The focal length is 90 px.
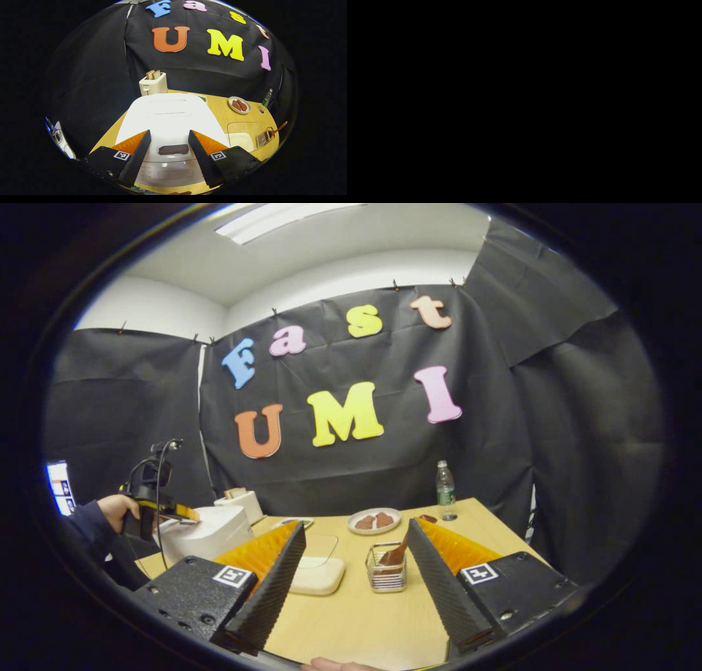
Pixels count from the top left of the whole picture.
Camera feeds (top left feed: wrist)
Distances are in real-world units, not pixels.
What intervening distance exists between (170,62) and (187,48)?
18.2 cm

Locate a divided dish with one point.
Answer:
[202, 97]

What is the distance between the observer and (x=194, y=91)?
2.315 feet

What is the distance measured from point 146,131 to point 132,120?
64 millimetres

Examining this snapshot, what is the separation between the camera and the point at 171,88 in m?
0.72

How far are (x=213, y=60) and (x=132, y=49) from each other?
65.4 cm

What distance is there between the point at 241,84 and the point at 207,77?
340mm

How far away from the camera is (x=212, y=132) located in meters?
0.15

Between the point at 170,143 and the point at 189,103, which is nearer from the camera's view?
the point at 170,143

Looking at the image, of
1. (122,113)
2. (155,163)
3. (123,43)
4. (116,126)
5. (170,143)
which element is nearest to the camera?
(155,163)

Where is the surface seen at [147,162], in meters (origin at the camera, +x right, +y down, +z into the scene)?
(-0.042, 0.118, 0.101)

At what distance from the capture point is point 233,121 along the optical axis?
35.6 cm

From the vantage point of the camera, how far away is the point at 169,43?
51.8 cm

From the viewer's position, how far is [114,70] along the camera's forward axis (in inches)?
21.28

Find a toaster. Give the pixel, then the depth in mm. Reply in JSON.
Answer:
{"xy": [153, 83], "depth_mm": 421}

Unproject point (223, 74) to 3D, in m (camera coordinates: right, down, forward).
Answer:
(0.396, -0.220, 0.579)

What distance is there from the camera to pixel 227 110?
1.473 ft

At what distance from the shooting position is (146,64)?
2.069ft

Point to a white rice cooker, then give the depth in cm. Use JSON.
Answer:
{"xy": [168, 119], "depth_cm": 19.9}
